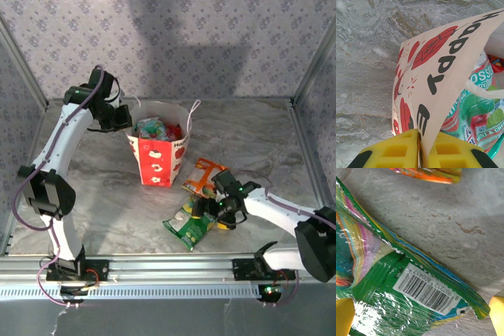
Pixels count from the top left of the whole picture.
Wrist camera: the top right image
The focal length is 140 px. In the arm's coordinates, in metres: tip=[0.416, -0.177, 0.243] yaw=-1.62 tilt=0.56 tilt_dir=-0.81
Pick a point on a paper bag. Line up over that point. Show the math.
Paper bag: at (445, 80)
Going straight down, the gripper lands at: (378, 94)
Offset right in the picture ≈ 0.005 m
Offset up in the picture ≈ 0.037 m
Picture right, in the arm's axes = (cos(yaw), sin(yaw)) = (cos(-1.62), sin(-1.62)) = (-0.049, -0.999)
Picture up, in the arm's axes = (-sin(yaw), cos(yaw)) = (0.999, -0.049)
Move = offset right × picture right + offset up × picture up = 0.005 × (-0.049, -0.999) + 0.037 × (0.999, -0.049) = (0.037, -0.007) m
Goal = tip + move = (0.416, -0.177) + (0.037, -0.007) = (0.453, -0.184) m
Length of the move = √(0.037² + (-0.007)²) = 0.038 m
Lined up already (within 0.02 m)? 0.038 ≥ 0.02, so no
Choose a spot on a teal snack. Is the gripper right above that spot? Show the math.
Teal snack: at (477, 114)
Going straight down, the gripper lands at: (378, 94)
Offset right in the picture ≈ 0.077 m
Offset up in the picture ≈ -0.001 m
Picture right, in the arm's axes = (cos(yaw), sin(yaw)) = (cos(-1.62), sin(-1.62)) = (-0.049, -0.999)
Picture up, in the arm's axes = (-sin(yaw), cos(yaw)) = (0.999, -0.049)
Move = offset right × picture right + offset up × picture up = 0.077 × (-0.049, -0.999) + (-0.001) × (0.999, -0.049) = (-0.005, -0.077) m
Goal = tip + move = (0.416, -0.177) + (-0.005, -0.077) = (0.411, -0.254) m
Length of the move = √((-0.005)² + (-0.077)²) = 0.077 m
Lined up (within 0.02 m)? 0.077 ≥ 0.02, so no
